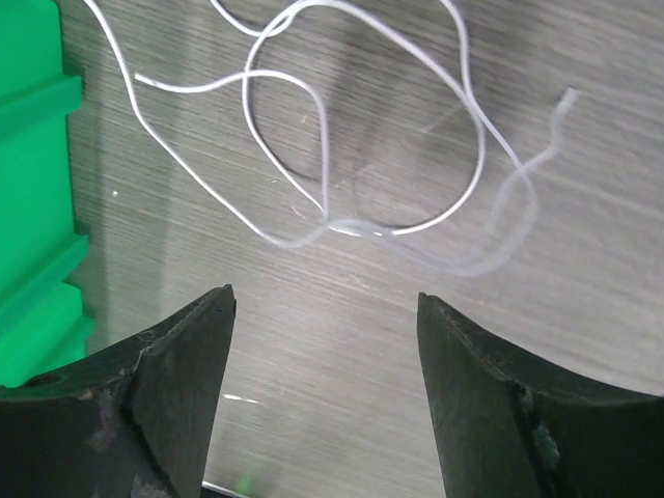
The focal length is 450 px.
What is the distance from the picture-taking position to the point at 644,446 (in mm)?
47

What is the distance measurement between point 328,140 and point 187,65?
6.4cm

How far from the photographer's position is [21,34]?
0.516 ft

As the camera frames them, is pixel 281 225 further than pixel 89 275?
No

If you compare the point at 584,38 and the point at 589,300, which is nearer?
the point at 584,38

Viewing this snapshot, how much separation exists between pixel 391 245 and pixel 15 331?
0.192 meters

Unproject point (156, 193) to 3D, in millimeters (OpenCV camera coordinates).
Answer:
(-87, -27, 222)

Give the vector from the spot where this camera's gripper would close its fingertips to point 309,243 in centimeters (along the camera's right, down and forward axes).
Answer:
(-0.8, -2.0, 7.0)

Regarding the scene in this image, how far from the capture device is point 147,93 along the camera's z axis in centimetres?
19.0

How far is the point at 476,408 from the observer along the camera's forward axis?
0.089 m

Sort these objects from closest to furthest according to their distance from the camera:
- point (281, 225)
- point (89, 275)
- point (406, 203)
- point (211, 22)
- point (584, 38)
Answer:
point (584, 38)
point (211, 22)
point (406, 203)
point (281, 225)
point (89, 275)

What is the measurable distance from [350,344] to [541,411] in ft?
0.652

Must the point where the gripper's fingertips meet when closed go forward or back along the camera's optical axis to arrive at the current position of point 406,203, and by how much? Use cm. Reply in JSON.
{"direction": "forward", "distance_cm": 4.6}

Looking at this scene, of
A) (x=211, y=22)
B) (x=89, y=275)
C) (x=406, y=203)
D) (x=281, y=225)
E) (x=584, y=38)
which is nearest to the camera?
(x=584, y=38)

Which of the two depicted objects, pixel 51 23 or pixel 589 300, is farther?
pixel 589 300

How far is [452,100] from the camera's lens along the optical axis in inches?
6.55

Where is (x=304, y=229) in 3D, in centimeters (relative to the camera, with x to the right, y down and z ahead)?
(-1.3, -0.9, 21.6)

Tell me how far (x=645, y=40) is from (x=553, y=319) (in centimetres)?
12.5

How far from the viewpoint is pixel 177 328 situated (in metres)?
0.106

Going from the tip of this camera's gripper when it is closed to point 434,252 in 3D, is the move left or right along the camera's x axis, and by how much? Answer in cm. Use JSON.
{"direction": "right", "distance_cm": 5.0}

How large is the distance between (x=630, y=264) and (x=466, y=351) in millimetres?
139

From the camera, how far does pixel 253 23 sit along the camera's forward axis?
165 millimetres

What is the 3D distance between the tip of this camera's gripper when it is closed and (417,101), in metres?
0.084

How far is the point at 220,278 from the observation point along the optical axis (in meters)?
0.247

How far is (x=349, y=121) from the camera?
0.589 feet

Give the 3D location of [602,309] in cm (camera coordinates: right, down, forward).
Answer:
(12.6, 2.8, 20.7)

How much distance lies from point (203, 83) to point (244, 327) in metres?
0.142
